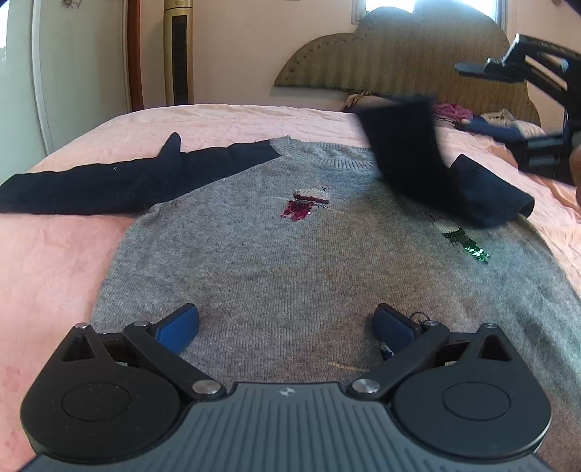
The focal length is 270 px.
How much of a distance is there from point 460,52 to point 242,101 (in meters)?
1.319

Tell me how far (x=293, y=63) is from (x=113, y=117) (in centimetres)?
91.4

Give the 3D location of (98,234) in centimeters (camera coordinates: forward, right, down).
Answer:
(19.2, -16.0, -0.6)

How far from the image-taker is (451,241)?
0.213 metres

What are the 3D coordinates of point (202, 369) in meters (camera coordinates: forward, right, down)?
(0.116, -0.040, 0.061)

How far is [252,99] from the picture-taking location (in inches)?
49.44

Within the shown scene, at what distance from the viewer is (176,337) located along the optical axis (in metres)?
0.111

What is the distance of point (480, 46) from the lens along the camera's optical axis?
1.008 m

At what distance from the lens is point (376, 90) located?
1232mm

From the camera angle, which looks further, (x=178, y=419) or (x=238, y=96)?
(x=238, y=96)

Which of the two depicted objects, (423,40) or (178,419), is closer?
(178,419)

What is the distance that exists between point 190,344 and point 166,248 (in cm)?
7.9

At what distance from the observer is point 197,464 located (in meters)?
0.035

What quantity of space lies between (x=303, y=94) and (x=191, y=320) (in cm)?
138.9

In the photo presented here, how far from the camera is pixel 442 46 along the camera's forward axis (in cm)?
104.6

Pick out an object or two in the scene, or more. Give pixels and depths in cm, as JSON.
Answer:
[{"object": "grey knit sweater", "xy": [290, 261], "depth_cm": 18.0}, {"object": "padded headboard", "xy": [399, 58], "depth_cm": 111.7}, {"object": "gold tower fan", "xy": [178, 54], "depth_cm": 89.1}, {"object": "pink bed sheet", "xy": [54, 261], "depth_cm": 16.0}]

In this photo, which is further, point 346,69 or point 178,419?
point 346,69

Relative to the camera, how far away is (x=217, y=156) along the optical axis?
1.056 ft
